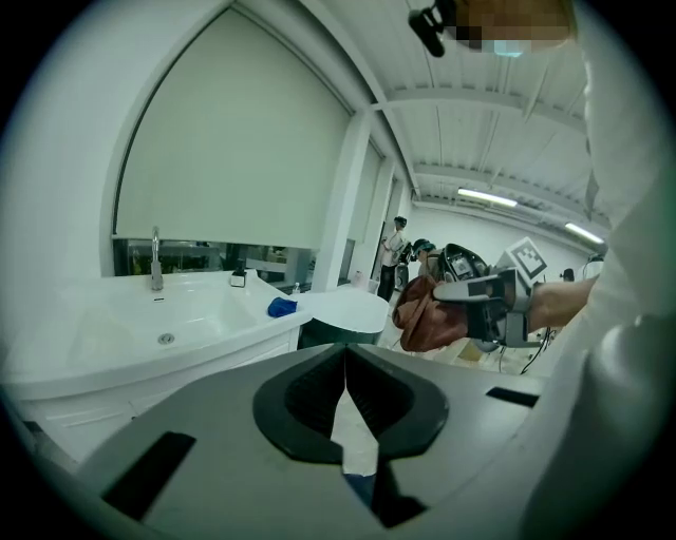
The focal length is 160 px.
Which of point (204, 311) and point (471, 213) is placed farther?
point (471, 213)

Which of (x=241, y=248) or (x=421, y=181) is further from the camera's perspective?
(x=421, y=181)

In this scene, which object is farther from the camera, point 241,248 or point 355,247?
point 355,247

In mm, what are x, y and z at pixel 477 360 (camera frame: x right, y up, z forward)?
(1779, -1203, 1524)

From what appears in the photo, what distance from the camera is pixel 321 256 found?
163.1cm

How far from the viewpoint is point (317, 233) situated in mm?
1510

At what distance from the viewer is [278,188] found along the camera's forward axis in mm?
1019

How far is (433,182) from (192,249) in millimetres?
4282

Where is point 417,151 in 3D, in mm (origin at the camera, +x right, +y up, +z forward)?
(1332, 2050, 2258)

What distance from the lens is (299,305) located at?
0.639m

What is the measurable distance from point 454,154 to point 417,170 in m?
0.789

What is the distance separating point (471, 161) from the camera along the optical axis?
1.979 m

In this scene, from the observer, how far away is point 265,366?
0.070 m

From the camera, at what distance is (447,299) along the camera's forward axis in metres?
0.203

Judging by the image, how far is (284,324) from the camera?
0.535 metres

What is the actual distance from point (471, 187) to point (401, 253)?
7.187ft

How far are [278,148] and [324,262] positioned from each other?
3.546 feet
